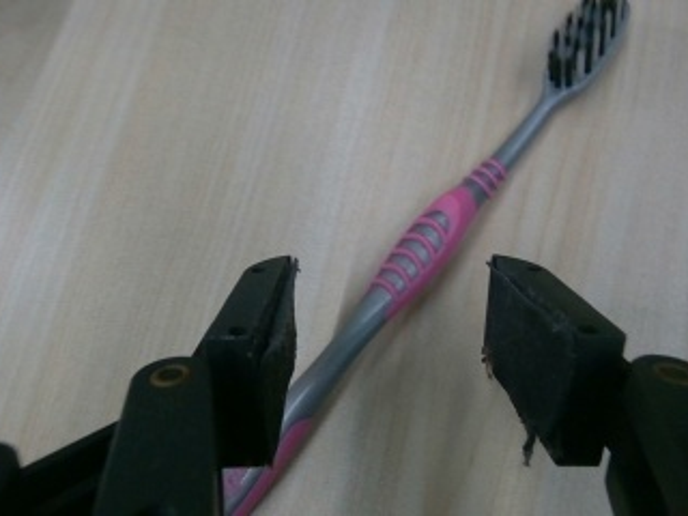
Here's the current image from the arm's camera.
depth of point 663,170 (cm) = 12.1
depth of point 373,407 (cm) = 12.2
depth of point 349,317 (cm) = 12.9
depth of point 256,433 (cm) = 7.3
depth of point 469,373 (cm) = 11.9
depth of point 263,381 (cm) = 7.2
